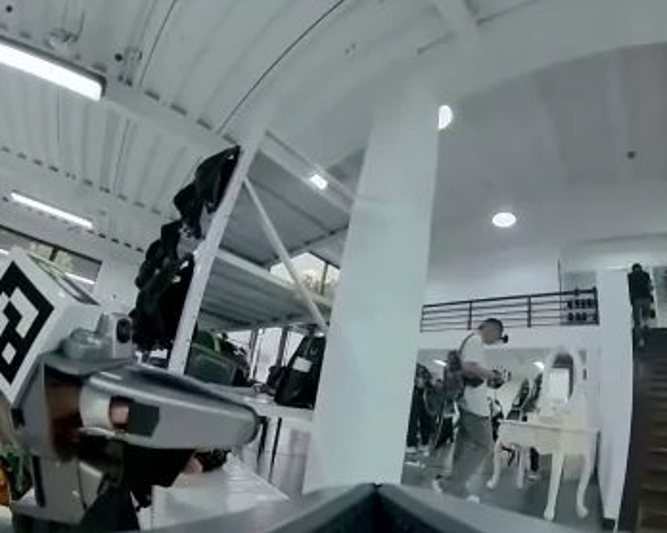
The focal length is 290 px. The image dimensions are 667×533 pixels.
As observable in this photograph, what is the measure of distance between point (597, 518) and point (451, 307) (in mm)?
5415

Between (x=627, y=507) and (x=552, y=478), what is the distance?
0.630 meters

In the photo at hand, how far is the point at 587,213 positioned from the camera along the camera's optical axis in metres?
4.967

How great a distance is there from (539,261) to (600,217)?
5.599 ft

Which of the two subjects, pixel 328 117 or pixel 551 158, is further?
pixel 551 158

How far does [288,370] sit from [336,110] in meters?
1.787

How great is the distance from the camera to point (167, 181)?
309.6 cm

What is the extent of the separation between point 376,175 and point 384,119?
38.3cm

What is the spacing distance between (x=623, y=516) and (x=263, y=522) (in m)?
2.691

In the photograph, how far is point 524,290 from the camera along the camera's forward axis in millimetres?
5623

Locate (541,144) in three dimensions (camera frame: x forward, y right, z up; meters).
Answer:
(4.553, 3.675, 2.476)

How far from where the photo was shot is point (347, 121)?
2008 mm

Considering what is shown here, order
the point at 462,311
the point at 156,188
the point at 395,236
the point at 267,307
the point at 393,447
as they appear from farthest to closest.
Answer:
1. the point at 462,311
2. the point at 156,188
3. the point at 267,307
4. the point at 395,236
5. the point at 393,447

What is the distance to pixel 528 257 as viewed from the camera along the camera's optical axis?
5.994 meters

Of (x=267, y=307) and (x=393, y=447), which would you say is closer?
(x=393, y=447)

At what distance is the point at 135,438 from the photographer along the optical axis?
125 millimetres

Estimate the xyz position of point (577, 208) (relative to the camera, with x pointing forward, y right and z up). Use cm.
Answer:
(512.2, 519.4, 159.4)

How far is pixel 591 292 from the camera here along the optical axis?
4805 millimetres

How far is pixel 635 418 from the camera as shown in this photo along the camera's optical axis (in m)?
1.180

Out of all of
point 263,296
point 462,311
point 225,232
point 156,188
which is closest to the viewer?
point 263,296

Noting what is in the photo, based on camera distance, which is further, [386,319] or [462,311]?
[462,311]

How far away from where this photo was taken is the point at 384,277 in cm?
94.1

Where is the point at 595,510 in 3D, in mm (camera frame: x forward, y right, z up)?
(1239, 2203, -1958)
